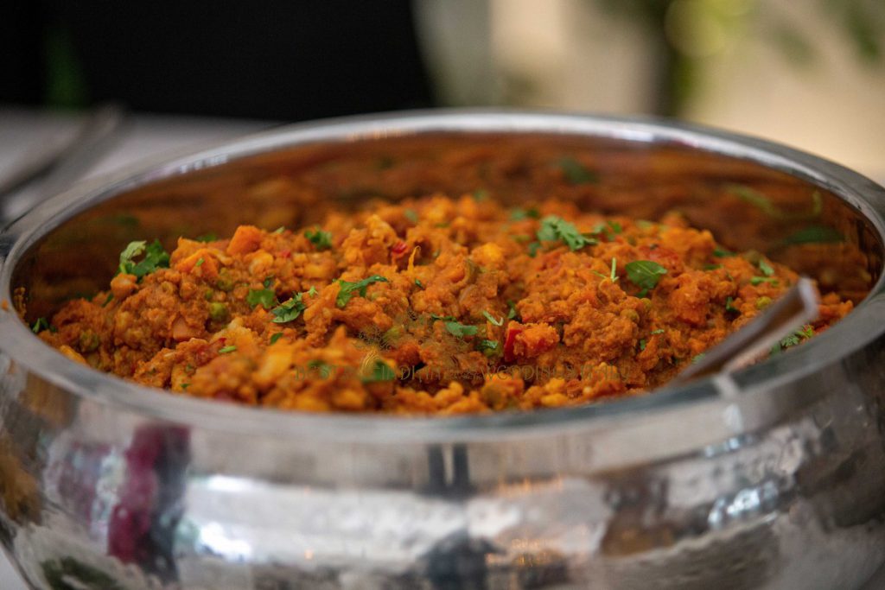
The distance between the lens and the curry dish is 0.49 metres.
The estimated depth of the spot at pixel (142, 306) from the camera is 0.50 metres.
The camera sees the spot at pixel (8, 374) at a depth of 0.43 metres.
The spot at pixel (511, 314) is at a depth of 0.50 metres.
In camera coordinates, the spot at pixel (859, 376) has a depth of 0.41 metres.
